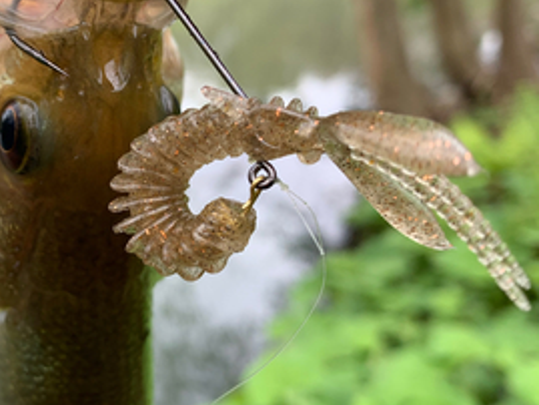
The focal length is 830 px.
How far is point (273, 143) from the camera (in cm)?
12.8
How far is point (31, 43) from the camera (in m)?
0.149
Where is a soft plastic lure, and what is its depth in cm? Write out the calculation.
Position in the image: (303, 133)
Edge pixels: (115, 177), (475, 173)
Size in pixels = √((475 - 115)² + (177 - 173)²) = 360 px
Actual size ≈ 5.5 cm
Distance = focal length · actual size / size in pixels = 830 · 5.5 / 360 = 12.7 cm
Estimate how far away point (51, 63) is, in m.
0.149
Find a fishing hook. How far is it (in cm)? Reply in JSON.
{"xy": [261, 167], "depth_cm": 13.5}
